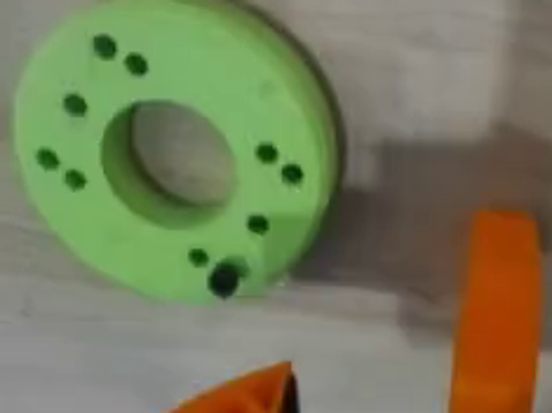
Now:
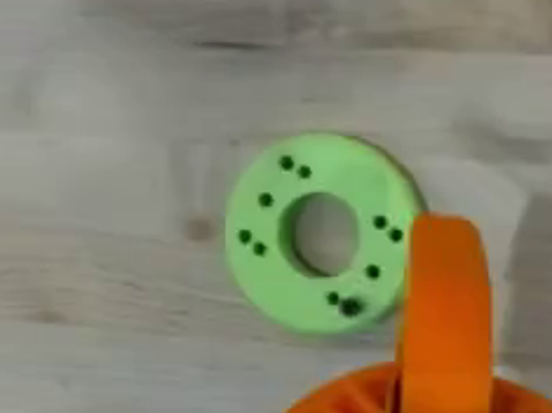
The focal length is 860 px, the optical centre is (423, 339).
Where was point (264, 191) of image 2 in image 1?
[71, 89]
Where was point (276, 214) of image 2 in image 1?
[95, 130]
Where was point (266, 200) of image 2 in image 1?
[77, 105]
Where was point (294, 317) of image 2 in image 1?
[142, 278]
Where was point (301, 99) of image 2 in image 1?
out of view
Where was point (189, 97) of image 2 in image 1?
out of view
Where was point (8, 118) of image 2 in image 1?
out of view
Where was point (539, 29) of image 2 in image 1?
out of view
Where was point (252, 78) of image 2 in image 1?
out of view
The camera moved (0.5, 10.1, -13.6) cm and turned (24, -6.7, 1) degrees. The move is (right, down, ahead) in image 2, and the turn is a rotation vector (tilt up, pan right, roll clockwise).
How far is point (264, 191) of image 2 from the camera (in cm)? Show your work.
In image 1: (71, 89)
Lens distortion: small
With the camera's turn undone = (71, 89) rotated by (-24, 6.7, -1) degrees = (192, 464)
Disparity in y = 464 - 191 = 273 px
Pixels from centre = 464 - 339 = 125 px
Depth = (focal length × move down - pixels from centre × move ahead) / disparity = (860 × 10.1 - 125 × (-13.6)) / 273 = (8686 - (-1700)) / 273 = 10386 / 273 = 38.0 cm
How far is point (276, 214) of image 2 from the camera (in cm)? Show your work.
In image 1: (95, 130)
Lens distortion: small
With the camera's turn undone = (95, 130) rotated by (-24, 6.7, -1) degrees = (209, 502)
Disparity in y = 502 - 214 = 288 px
Pixels from centre = 502 - 339 = 163 px
Depth = (focal length × move down - pixels from centre × move ahead) / disparity = (860 × 10.1 - 163 × (-13.6)) / 288 = (8686 - (-2216.8)) / 288 = 10902.8 / 288 = 37.9 cm
